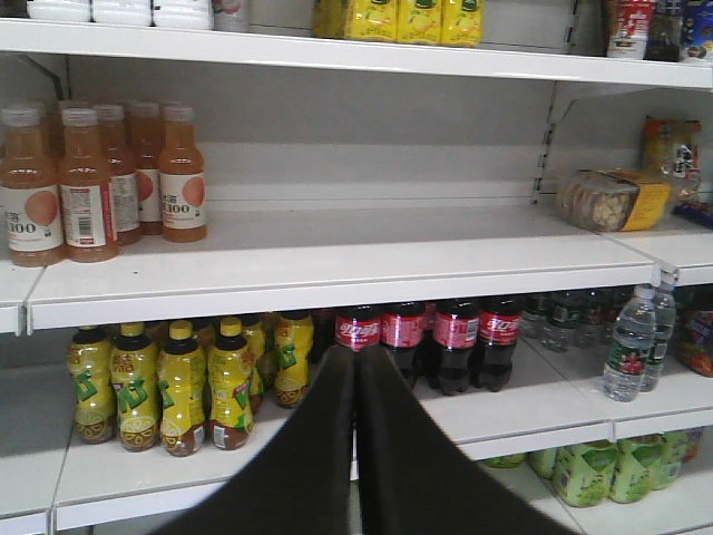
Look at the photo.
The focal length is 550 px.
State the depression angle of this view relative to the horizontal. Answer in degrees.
24 degrees

